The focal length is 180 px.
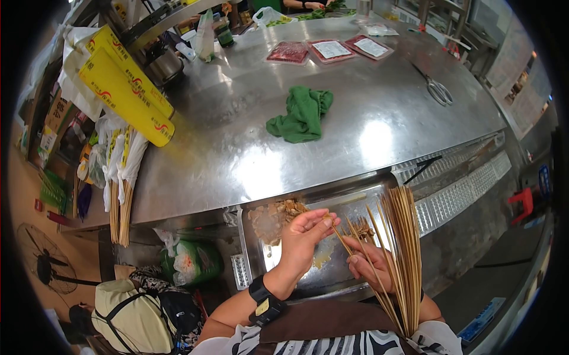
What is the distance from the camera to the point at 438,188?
1069 millimetres

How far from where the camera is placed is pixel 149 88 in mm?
401

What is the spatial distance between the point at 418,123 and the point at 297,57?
421mm

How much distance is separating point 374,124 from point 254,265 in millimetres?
422

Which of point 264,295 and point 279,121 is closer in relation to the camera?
point 264,295

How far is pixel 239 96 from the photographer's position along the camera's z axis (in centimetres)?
47.9

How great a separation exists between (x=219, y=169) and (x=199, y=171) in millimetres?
57

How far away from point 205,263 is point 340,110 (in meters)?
0.97

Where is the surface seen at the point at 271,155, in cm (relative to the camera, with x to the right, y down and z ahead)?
(-3.2, -3.4, 38.9)

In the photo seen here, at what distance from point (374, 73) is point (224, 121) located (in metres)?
0.46

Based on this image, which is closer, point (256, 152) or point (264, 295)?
point (264, 295)

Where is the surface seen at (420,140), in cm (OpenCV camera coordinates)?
(31.9, -7.5, 34.5)

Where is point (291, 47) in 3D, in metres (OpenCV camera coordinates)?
(0.018, -0.435, 0.532)

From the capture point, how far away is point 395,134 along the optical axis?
0.36m

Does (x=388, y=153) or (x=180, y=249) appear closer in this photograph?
(x=388, y=153)

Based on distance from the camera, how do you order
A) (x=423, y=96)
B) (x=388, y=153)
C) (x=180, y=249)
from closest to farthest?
(x=388, y=153), (x=423, y=96), (x=180, y=249)

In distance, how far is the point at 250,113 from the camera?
1.454 feet

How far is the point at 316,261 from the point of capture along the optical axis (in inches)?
15.01

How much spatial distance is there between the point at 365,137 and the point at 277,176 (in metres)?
0.21

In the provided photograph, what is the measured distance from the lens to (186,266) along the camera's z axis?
2.508 feet

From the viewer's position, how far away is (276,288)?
0.844 ft

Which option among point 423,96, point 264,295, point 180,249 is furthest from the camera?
point 180,249

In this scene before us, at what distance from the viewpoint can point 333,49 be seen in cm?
50.1
